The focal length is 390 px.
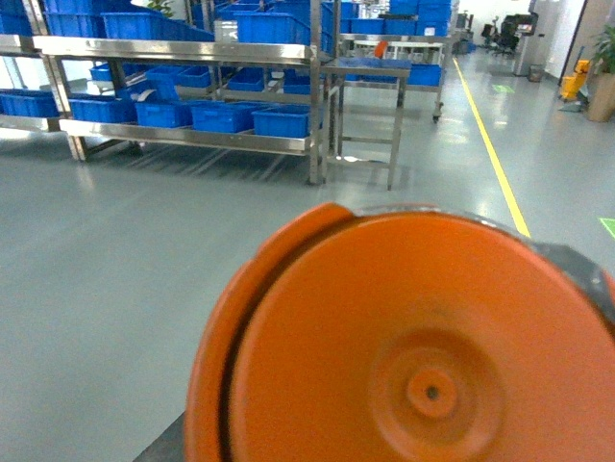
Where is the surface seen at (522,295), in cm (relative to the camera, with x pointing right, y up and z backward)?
(4.5, -1.2, -8.4)

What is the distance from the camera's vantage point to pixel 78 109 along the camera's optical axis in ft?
8.922

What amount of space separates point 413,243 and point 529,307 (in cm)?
2.8

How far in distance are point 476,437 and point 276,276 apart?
0.053 metres

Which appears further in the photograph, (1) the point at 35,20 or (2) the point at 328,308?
(1) the point at 35,20

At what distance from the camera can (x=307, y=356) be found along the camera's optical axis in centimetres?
8.3

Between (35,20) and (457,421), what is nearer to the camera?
(457,421)

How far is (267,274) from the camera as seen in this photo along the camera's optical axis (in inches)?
3.41

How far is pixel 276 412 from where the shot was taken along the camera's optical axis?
0.078m

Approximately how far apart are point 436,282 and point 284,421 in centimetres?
4.4

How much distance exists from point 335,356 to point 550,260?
2.08 inches

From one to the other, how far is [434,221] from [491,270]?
0.017 m

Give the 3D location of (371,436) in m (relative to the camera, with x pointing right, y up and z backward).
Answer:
(0.012, -0.040, -0.079)

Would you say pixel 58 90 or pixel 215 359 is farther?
pixel 58 90

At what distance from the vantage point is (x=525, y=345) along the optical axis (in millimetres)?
81

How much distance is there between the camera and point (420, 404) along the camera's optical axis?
0.259ft

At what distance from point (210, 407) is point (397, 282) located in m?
0.048

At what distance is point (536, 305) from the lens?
83 millimetres

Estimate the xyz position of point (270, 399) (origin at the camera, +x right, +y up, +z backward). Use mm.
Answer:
(-9, -33, -78)

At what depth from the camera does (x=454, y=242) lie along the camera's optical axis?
0.088 m

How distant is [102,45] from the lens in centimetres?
241.4
